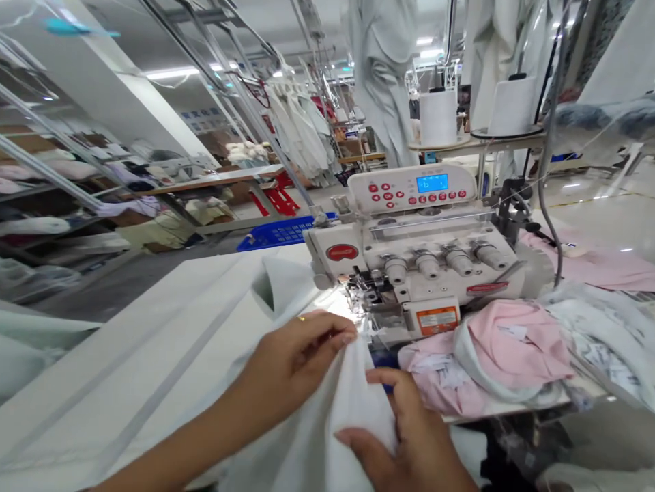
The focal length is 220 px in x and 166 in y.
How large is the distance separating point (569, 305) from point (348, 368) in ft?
1.05

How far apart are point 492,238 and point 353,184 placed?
0.18m

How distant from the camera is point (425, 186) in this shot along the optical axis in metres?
0.25

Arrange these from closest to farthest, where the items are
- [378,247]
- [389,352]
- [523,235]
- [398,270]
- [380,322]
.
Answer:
[398,270]
[378,247]
[380,322]
[389,352]
[523,235]

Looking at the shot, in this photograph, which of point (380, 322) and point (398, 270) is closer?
point (398, 270)

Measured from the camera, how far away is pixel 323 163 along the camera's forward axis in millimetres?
2468

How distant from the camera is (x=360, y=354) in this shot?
0.22 meters

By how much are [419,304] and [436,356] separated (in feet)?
0.32

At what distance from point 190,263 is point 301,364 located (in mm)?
748

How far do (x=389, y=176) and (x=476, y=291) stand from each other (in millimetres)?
223

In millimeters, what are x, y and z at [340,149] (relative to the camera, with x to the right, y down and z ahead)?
(110, -1036, 1848)

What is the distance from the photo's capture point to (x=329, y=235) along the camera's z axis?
0.23 meters

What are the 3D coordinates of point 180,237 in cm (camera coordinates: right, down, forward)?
(-164.5, -13.9, 341.0)

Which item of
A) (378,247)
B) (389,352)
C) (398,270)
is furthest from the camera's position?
(389,352)

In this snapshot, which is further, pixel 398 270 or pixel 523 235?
pixel 523 235

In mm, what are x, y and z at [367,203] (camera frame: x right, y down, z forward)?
(50, -72, 276)

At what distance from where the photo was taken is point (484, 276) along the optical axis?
0.22 m

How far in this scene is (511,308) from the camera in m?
0.21

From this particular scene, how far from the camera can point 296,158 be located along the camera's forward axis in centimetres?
268.0

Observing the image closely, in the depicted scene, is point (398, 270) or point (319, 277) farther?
point (319, 277)

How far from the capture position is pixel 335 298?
1.010ft

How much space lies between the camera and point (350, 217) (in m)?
0.25

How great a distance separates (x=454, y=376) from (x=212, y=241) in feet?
11.50
